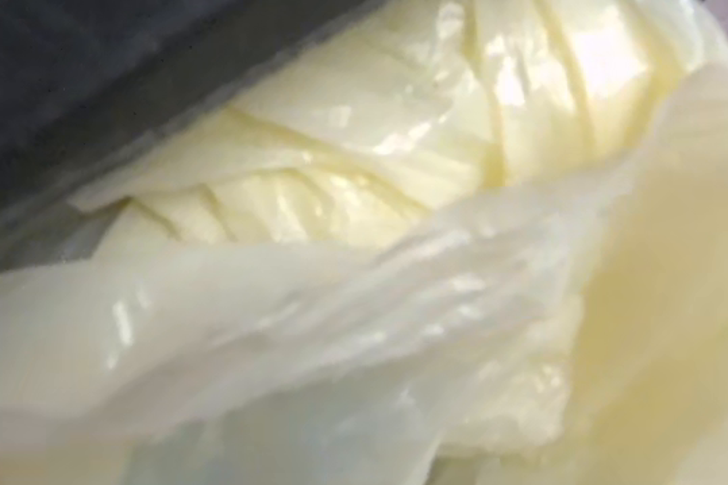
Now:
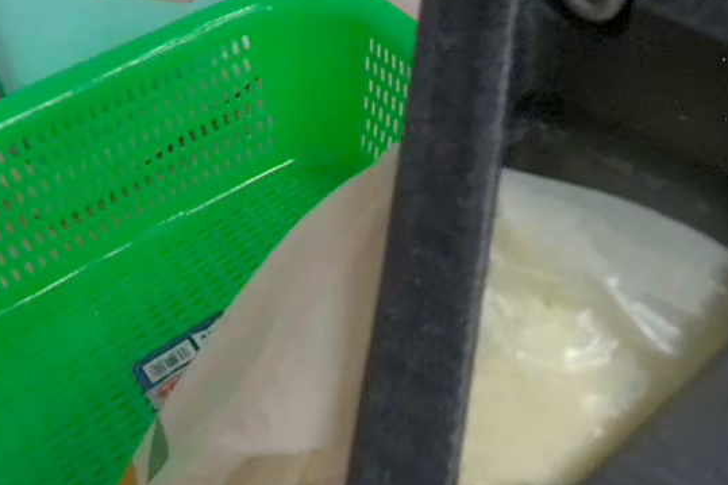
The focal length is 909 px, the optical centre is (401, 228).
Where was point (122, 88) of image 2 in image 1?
out of view
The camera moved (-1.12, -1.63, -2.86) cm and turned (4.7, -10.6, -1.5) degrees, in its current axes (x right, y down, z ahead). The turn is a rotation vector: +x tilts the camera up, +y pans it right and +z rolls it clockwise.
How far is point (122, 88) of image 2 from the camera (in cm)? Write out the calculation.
In image 1: out of view, so can't triangulate
Depth ~ 49.2 cm
